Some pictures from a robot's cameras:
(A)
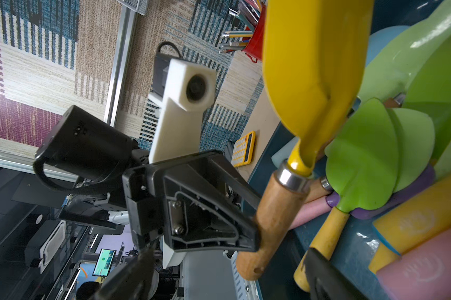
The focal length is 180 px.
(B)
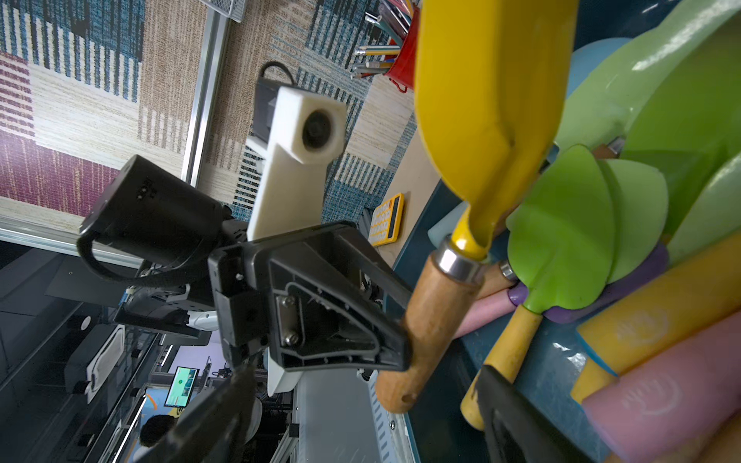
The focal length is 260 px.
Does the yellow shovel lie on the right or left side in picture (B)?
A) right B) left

A) right

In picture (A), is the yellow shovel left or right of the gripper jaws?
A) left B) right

B) right

